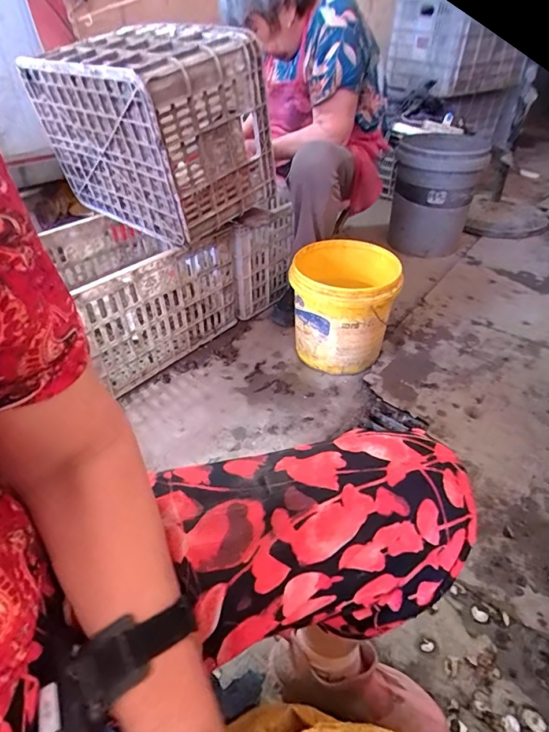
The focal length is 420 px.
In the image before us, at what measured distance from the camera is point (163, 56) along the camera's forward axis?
2.663 ft

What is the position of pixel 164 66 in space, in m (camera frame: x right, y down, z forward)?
(-0.206, -0.562, 0.794)

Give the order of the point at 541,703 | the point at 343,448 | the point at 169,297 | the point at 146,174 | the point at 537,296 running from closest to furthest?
the point at 343,448
the point at 541,703
the point at 146,174
the point at 169,297
the point at 537,296

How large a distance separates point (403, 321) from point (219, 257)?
0.590m

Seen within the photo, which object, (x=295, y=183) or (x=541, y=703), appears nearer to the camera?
(x=541, y=703)

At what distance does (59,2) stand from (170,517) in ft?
6.387

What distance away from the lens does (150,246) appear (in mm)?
1385

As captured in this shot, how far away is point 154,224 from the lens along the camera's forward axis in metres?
1.027

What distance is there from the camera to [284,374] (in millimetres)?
1121

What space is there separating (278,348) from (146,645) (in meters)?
1.009

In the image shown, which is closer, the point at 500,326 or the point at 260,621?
the point at 260,621

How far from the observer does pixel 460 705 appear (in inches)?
22.64

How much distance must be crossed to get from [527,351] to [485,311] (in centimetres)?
19.5

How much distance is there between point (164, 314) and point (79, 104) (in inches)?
19.25

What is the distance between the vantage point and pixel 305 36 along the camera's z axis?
1195 millimetres

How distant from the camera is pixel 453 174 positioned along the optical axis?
4.515 ft

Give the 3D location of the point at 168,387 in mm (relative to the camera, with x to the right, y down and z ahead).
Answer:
(-275, 55, 1094)

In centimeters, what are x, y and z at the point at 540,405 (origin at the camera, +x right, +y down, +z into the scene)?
(62.9, 9.4, 100.1)

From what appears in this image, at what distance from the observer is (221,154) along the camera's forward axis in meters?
0.953

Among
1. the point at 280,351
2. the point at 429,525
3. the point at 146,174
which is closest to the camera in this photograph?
the point at 429,525

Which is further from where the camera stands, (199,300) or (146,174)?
(199,300)

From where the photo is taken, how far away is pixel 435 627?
64.4cm

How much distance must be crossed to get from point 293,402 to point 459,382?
41.8cm
